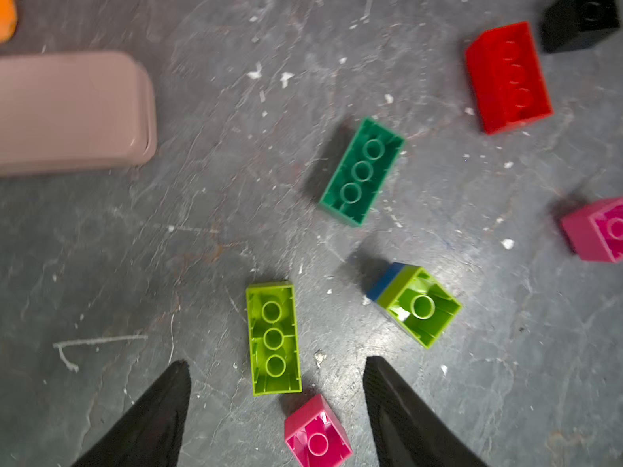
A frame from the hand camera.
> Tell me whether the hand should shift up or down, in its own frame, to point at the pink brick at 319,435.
down
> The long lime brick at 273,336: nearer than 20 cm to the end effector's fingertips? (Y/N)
Y
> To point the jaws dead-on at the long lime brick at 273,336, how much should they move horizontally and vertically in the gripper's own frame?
left: 0.3 cm; down: 5.3 cm
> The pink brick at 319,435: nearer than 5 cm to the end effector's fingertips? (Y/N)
N
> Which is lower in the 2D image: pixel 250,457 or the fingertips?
pixel 250,457
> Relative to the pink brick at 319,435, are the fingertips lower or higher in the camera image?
higher
